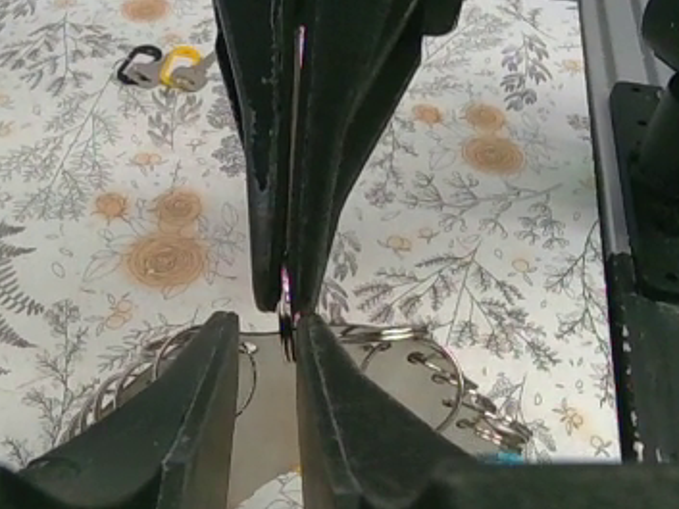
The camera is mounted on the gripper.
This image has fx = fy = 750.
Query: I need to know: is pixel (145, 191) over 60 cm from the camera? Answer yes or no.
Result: No.
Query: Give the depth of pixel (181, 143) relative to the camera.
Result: Roughly 46.9 cm.
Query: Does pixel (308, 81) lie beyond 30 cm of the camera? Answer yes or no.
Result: No.
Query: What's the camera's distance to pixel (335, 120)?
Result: It's roughly 13.7 cm from the lens.
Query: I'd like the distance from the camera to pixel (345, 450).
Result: It's about 8.2 cm away.
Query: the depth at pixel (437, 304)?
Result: 39.4 cm or so.
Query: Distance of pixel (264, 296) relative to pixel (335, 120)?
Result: That's roughly 3.9 cm.
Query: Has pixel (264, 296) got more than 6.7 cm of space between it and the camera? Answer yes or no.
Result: Yes.
